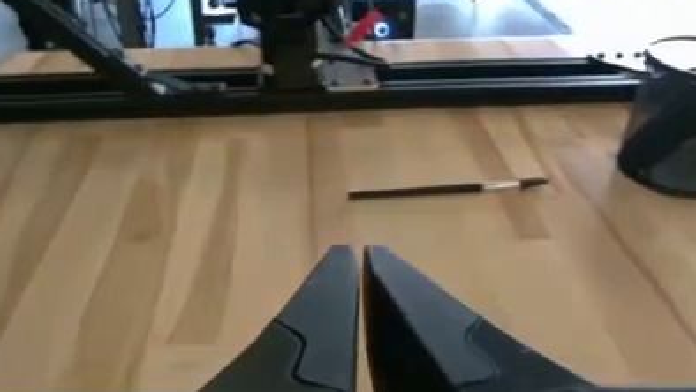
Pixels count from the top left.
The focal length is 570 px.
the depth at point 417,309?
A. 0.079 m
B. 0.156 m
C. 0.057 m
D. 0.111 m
A
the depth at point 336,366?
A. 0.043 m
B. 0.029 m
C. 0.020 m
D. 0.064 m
D
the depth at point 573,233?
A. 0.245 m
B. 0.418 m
B
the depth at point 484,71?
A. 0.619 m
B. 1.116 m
A
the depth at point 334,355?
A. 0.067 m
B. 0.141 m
A
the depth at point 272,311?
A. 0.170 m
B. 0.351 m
B
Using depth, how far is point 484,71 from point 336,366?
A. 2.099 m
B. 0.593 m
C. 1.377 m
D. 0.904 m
B
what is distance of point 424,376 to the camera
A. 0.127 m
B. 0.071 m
B
